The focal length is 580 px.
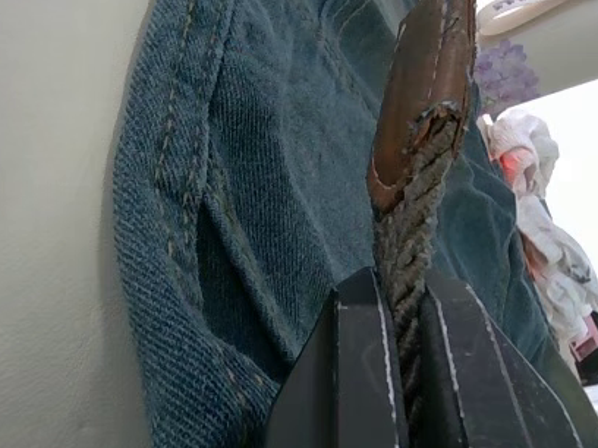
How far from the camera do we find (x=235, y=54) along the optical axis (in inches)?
5.40

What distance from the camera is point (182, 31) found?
12.9cm

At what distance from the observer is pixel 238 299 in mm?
116

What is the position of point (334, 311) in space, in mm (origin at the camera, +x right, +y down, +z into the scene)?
(5, 13, 82)

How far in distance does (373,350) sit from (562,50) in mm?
440

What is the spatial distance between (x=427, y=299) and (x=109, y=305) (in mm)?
50

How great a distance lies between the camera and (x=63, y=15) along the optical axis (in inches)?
4.06

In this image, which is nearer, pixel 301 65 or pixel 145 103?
pixel 145 103

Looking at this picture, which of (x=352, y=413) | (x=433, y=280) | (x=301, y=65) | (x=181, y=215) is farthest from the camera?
(x=301, y=65)

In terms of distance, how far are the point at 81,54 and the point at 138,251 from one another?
37 mm

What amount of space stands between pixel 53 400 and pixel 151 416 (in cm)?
1.3

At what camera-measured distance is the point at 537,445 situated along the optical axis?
57 mm

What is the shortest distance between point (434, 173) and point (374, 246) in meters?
0.016

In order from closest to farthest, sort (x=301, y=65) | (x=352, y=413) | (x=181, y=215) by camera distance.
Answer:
(x=352, y=413), (x=181, y=215), (x=301, y=65)

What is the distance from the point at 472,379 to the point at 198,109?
0.084m

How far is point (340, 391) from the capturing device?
0.064 m

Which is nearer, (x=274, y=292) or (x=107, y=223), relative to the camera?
(x=107, y=223)

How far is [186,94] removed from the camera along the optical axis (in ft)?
0.404

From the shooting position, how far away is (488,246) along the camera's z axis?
13.12 inches

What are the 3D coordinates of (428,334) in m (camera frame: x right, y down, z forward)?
(0.017, 0.014, 0.072)

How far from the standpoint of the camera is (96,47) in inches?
4.27

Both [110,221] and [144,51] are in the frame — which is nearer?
[110,221]

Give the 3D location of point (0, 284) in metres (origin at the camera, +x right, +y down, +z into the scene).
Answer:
(-0.040, 0.008, 0.080)
